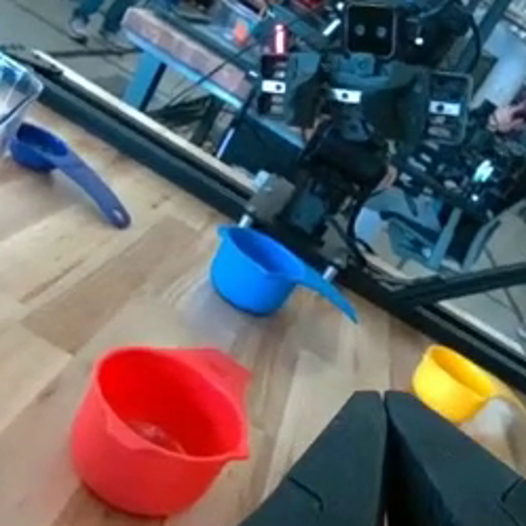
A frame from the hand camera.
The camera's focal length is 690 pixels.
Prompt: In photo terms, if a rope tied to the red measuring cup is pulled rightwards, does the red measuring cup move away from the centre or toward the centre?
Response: Toward the centre

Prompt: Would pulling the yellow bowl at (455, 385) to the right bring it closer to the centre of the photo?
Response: No

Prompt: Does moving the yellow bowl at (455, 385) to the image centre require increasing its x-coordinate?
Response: No

